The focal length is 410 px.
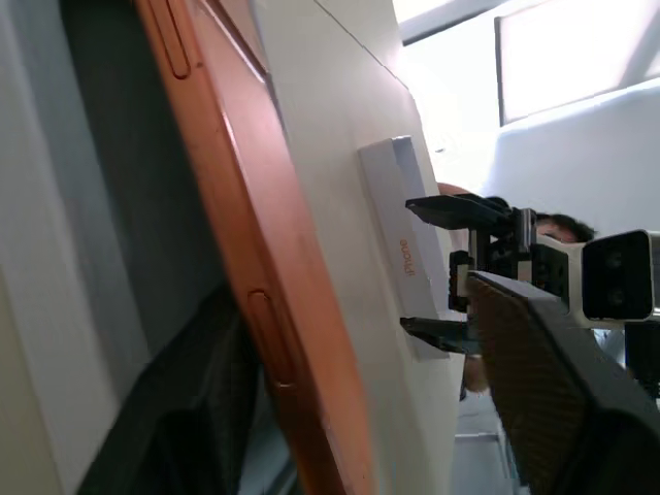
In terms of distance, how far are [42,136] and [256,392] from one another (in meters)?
0.067

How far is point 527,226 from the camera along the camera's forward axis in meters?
0.221

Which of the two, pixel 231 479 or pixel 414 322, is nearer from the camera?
pixel 231 479

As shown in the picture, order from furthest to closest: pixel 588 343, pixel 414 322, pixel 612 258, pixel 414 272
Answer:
pixel 414 272 > pixel 414 322 > pixel 612 258 > pixel 588 343

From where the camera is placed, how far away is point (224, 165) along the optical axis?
0.066 meters

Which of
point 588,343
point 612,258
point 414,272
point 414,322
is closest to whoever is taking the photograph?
point 588,343

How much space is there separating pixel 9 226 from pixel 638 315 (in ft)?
0.785

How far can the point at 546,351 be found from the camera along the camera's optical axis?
65 mm

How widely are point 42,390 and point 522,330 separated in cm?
9.3

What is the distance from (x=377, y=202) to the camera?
0.348 metres

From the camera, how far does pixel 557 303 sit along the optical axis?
0.074m

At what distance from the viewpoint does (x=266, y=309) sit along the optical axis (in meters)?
0.068

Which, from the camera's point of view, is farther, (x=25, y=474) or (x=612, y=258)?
(x=612, y=258)

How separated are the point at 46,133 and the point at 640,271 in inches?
9.24

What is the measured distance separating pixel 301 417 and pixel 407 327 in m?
0.195

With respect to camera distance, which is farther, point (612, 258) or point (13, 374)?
point (612, 258)

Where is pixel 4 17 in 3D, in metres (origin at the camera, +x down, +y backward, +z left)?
(-0.046, -0.079, 0.064)

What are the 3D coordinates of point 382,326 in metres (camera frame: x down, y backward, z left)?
(0.057, -0.301, -0.037)

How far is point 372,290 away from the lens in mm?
300

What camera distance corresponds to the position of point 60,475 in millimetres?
81

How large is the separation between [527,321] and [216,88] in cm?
6.6

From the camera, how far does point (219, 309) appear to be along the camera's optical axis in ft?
0.230

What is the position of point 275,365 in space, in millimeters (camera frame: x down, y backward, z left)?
(20, -70, 10)
